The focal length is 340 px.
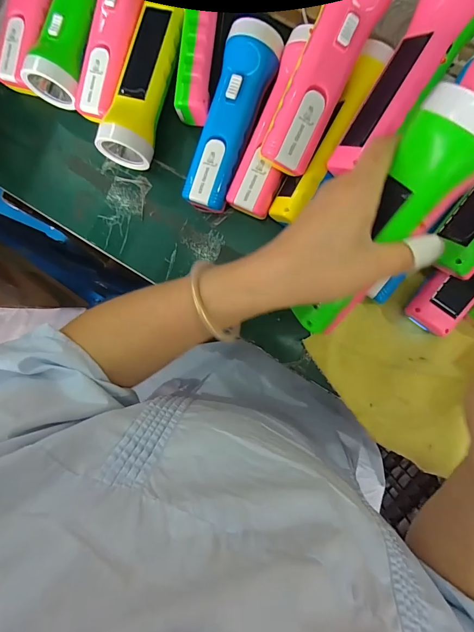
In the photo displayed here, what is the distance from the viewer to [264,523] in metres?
0.190

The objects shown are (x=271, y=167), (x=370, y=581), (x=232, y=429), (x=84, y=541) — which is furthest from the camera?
(x=271, y=167)

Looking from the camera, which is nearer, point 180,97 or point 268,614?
point 268,614

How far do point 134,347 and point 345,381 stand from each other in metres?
0.207

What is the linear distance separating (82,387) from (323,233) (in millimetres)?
189

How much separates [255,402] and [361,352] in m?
0.131

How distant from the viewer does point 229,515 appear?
18.6cm

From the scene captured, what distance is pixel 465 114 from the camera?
0.170 m

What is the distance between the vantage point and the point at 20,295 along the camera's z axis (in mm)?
415

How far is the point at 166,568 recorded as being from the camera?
0.509 feet

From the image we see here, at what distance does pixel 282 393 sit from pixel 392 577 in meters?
0.240

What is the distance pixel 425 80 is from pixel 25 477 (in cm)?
36.5

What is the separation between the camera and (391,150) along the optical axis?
0.682ft

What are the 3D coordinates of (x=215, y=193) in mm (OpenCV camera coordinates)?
(-20, -116, 326)

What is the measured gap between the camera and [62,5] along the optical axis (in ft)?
1.082

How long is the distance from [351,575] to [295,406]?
0.788 feet

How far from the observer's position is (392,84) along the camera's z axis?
26.8cm

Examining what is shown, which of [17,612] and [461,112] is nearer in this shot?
[17,612]

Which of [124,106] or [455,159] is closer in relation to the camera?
[455,159]

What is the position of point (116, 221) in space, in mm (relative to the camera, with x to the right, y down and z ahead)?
(-129, -102, 369)

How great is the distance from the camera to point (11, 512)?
0.486 feet

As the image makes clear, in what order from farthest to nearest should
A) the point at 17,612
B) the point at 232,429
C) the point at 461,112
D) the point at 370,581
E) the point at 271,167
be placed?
1. the point at 271,167
2. the point at 232,429
3. the point at 370,581
4. the point at 461,112
5. the point at 17,612

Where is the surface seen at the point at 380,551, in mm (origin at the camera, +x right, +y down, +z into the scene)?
(95, 155, 227)
